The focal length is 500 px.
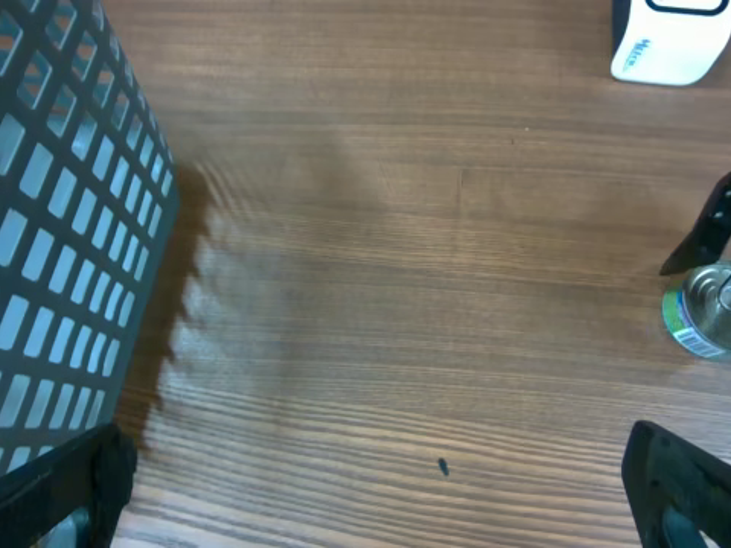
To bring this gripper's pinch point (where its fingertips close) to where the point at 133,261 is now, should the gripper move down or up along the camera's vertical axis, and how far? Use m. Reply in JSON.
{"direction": "up", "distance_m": 0.043}

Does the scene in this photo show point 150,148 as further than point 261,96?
No

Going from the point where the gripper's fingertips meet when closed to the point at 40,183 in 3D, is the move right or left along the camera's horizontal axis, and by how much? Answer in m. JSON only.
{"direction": "left", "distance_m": 0.163}

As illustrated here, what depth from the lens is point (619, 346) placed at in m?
0.391

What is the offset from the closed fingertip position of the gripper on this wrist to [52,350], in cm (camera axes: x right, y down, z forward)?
(-17.7, 0.9, 18.4)

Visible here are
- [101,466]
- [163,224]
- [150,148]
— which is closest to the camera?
[101,466]

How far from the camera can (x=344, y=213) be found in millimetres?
441

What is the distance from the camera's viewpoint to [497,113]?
47.0cm

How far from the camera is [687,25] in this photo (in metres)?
0.420

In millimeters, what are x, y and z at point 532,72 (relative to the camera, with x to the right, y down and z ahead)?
(166, -200, 485)

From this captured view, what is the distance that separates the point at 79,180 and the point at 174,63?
284 millimetres

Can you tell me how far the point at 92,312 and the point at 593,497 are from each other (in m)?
0.370

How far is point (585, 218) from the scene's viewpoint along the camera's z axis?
1.409 ft

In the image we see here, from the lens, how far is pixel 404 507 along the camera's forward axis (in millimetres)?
360

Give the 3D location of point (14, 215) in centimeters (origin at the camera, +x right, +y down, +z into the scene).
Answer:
(-16.5, -2.7, 23.4)

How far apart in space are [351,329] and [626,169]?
29.0 cm

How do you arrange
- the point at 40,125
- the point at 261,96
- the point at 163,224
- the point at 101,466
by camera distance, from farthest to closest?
the point at 261,96 > the point at 163,224 > the point at 40,125 > the point at 101,466

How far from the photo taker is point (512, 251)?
1.385 feet

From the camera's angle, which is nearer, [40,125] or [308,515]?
[40,125]

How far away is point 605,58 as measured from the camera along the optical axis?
48.7 cm

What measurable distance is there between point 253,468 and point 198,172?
0.874 feet

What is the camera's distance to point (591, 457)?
1.196 ft

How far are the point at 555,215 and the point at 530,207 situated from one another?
0.022m

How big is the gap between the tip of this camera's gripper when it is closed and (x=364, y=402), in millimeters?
298

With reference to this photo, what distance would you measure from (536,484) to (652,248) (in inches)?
8.76

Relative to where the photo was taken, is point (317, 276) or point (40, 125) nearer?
point (40, 125)

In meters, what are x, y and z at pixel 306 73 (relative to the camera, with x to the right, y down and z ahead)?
(-0.059, -0.201, 0.496)
